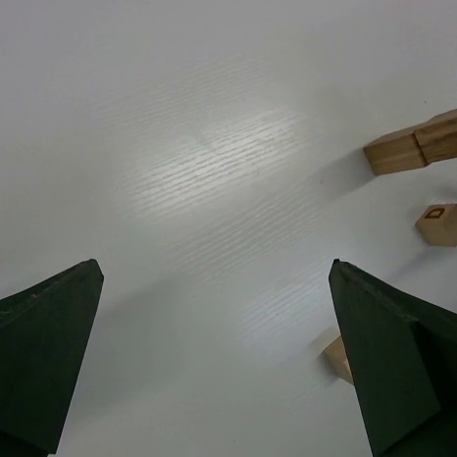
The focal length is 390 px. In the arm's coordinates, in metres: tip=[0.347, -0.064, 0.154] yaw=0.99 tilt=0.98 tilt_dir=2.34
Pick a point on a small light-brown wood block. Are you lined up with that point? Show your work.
Small light-brown wood block: pixel (444, 226)
Going straight down, the gripper lands at: (162, 260)
Offset right in the image ~ 0.255 m
Offset up in the image ~ 0.027 m
Image right, in the arm's axes = (cos(yaw), sin(yaw)) = (cos(0.99), sin(0.99)) = (0.549, 0.836)
Image up, in the arm's axes = (-sin(yaw), cos(yaw)) = (-0.836, 0.549)
Move = offset right * image right + offset up * image up = 0.255 * (0.549, 0.836) + 0.027 * (-0.836, 0.549) = (0.117, 0.228) m
Target = tip + move = (0.347, -0.064) + (0.117, 0.228) = (0.464, 0.164) m
Length of the move = sqrt(0.117**2 + 0.228**2) = 0.256 m
Lined up (within 0.02 m)? 0.256 >= 0.02, so no
